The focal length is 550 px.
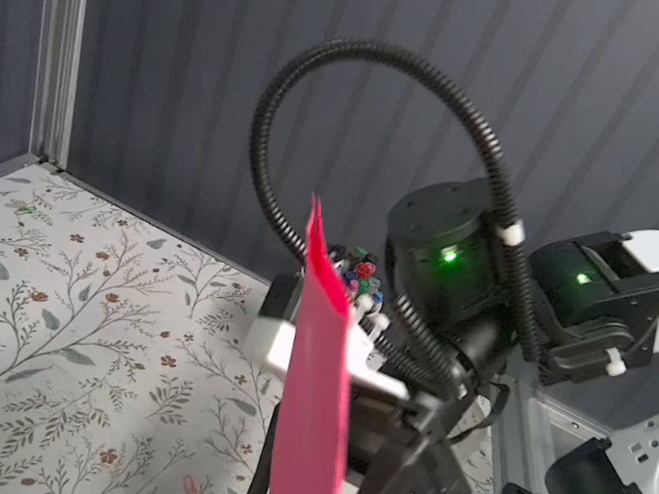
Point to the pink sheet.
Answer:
(310, 469)

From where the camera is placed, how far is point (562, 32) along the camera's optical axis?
63.0 centimetres

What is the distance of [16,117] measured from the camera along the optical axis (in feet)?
2.486

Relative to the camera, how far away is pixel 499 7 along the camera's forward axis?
635 millimetres

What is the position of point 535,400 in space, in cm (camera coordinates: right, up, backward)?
(29.4, -20.9, -78.6)

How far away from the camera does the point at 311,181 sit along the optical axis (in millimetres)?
762

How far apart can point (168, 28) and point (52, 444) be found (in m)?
0.511

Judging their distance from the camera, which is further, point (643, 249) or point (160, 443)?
point (160, 443)

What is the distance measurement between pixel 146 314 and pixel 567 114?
528 mm

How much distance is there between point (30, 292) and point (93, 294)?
6.3cm

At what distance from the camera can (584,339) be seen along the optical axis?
12.66 inches

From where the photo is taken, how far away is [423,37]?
66.4cm

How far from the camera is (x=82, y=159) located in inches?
32.90

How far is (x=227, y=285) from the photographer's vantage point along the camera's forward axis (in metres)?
0.711

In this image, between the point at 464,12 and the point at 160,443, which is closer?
the point at 160,443

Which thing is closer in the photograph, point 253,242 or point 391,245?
point 391,245

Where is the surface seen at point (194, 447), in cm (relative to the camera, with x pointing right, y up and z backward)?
(-12.7, -17.6, -49.3)

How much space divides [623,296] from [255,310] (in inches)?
18.23
